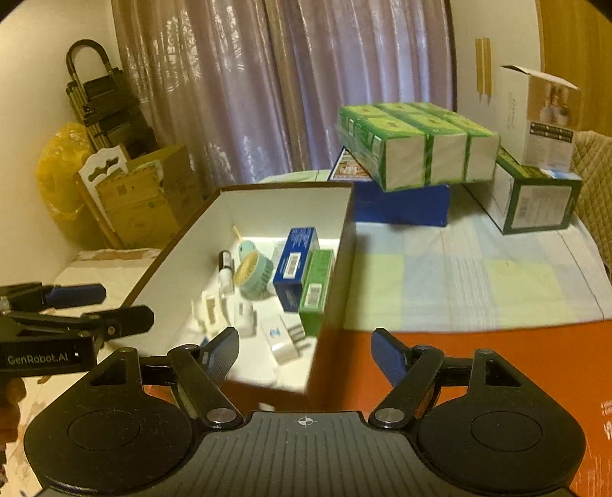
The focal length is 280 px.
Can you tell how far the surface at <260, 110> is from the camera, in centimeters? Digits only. 140.4
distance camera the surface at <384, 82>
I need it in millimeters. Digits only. 1158
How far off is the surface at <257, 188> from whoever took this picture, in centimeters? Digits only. 48.2
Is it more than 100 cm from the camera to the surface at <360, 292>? no
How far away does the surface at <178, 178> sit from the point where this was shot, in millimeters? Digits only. 1077
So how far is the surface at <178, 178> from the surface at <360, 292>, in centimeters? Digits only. 98.8
